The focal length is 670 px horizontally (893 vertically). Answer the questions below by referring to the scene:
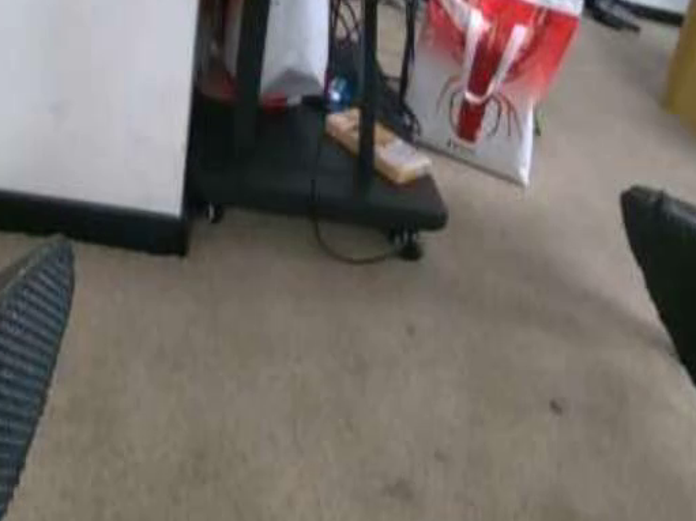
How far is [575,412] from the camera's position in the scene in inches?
35.70

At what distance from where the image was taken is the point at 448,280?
106.1 cm

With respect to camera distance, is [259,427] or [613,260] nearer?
[259,427]

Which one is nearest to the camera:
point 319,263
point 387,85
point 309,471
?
point 309,471

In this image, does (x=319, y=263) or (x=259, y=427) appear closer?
(x=259, y=427)

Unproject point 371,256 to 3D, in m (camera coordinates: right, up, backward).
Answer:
(0.036, 0.005, -1.056)

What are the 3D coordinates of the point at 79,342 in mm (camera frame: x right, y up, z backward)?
(-317, -74, -766)

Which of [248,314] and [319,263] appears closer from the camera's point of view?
[248,314]

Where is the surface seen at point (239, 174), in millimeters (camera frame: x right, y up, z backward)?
(-164, 96, -985)

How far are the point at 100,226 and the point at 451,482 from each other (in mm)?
520

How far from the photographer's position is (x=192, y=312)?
852 mm

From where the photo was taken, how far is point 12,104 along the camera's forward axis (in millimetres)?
807

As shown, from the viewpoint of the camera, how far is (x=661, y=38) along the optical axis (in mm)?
2883

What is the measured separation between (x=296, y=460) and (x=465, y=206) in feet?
2.138

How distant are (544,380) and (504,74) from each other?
542mm

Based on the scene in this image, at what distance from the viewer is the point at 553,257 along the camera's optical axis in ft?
3.959

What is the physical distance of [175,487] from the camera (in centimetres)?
65.9

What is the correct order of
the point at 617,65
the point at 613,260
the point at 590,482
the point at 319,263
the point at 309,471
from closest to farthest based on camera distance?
the point at 309,471
the point at 590,482
the point at 319,263
the point at 613,260
the point at 617,65

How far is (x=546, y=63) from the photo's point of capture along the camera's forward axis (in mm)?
1297

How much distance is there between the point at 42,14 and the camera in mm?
769

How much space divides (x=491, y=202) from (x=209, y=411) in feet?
2.455

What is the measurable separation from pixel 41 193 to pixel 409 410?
0.532 metres

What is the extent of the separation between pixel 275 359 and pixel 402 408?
161 mm
